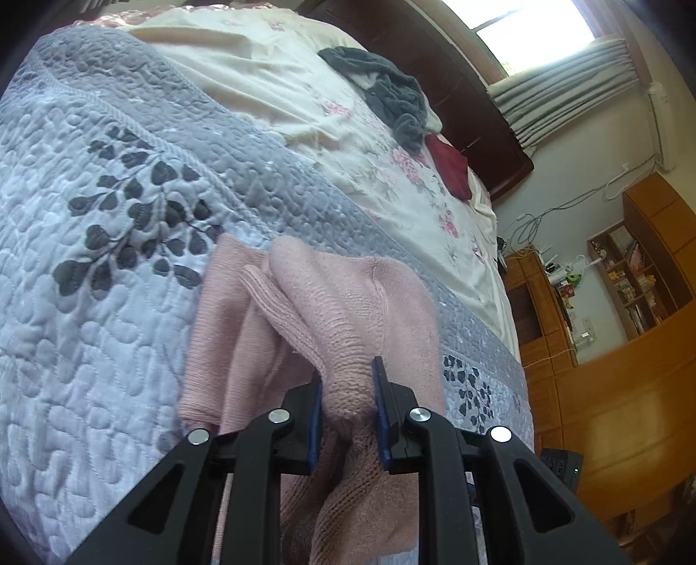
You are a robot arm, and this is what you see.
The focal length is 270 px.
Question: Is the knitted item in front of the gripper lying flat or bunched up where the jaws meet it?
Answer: It is bunched up between the jaws.

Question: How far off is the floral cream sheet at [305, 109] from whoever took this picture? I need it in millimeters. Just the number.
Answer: 445

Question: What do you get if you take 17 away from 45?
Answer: 28

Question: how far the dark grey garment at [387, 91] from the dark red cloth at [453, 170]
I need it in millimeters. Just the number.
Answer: 492

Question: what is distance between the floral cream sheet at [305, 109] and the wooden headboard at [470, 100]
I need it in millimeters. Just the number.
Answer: 1349

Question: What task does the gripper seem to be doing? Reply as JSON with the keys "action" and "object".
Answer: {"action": "gripping, possibly to fold or pick up", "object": "pink knit garment"}

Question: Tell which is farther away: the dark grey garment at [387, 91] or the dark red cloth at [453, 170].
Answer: dark red cloth

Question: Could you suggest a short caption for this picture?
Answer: Gripper pinching pink knitwear on a bed

